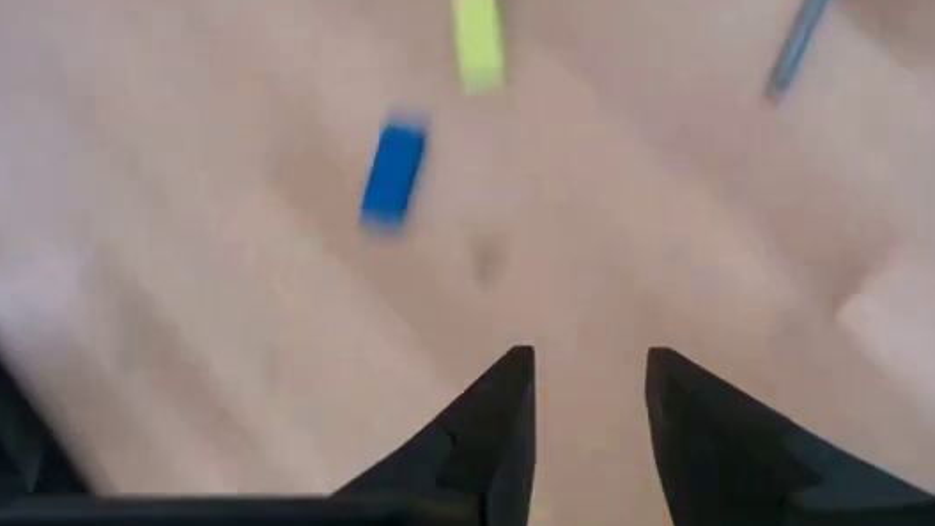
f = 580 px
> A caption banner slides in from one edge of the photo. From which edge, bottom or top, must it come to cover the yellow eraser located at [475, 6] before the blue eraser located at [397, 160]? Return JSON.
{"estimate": "top"}
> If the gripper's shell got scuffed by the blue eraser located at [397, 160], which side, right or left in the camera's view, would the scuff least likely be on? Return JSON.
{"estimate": "right"}
